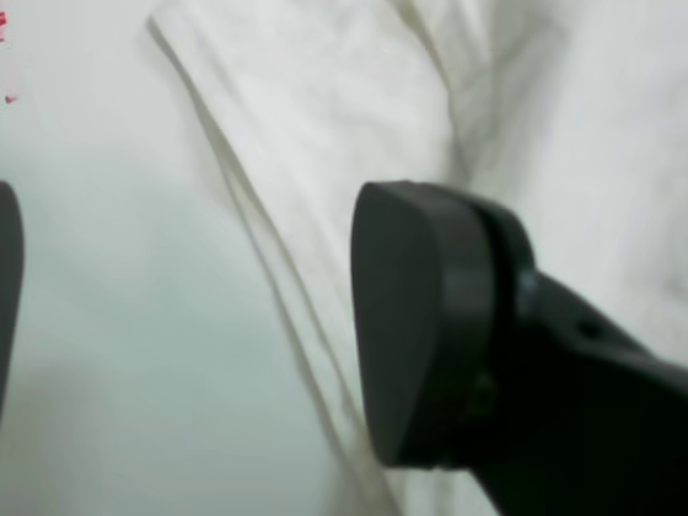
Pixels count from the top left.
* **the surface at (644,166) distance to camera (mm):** 211
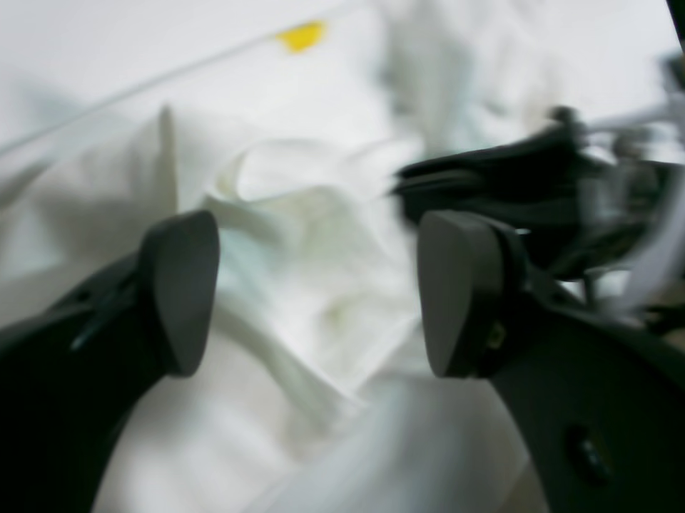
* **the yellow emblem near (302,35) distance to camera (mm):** 182
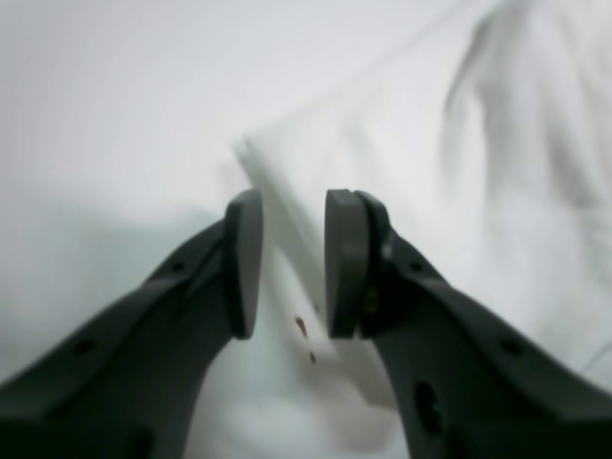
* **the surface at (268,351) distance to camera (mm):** 163
